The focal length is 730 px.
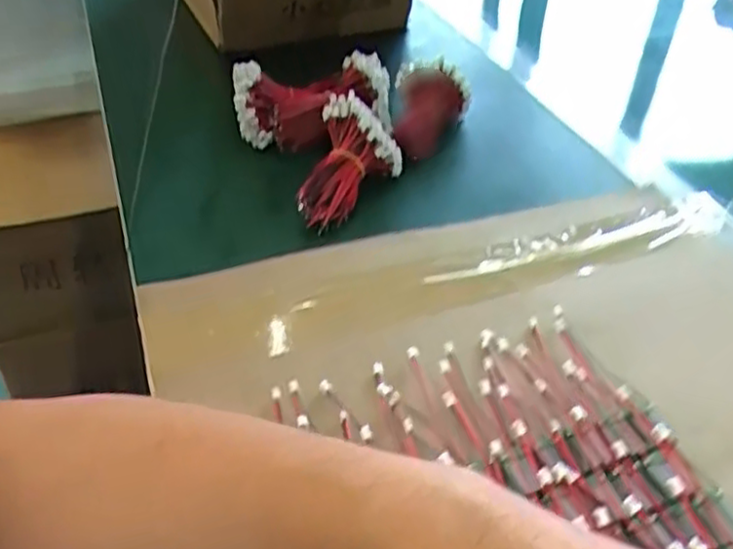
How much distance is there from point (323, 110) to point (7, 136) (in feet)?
2.222

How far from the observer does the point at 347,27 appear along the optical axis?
0.774 meters

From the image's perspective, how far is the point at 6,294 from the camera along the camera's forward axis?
1.027 m

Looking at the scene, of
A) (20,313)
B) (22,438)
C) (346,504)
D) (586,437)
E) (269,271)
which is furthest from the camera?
(20,313)

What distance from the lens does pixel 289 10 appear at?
2.242 feet

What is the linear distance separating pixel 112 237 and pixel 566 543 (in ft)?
2.728

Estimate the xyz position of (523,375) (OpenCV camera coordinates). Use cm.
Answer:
(8.8, 5.6, 40.4)

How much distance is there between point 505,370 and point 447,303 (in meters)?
0.077

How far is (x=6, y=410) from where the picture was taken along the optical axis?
33.4 cm

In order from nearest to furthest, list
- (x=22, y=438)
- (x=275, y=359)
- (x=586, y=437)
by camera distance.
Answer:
(x=22, y=438) → (x=586, y=437) → (x=275, y=359)

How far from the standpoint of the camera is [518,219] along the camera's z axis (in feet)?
1.721

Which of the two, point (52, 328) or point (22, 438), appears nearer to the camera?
point (22, 438)

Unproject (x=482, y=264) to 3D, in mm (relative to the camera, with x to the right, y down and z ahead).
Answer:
(78, -7, 492)

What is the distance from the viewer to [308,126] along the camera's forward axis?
1.913ft

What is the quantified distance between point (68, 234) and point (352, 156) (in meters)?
0.556

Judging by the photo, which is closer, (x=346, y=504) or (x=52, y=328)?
(x=346, y=504)

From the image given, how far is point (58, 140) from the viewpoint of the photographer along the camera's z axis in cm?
105.3

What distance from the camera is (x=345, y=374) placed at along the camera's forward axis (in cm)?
42.4

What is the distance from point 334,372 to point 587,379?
14.2 cm

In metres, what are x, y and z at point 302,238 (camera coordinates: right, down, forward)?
(-0.046, -0.026, 0.521)

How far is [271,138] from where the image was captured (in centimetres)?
59.2

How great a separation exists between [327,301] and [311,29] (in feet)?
1.257

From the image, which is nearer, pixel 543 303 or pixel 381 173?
pixel 543 303
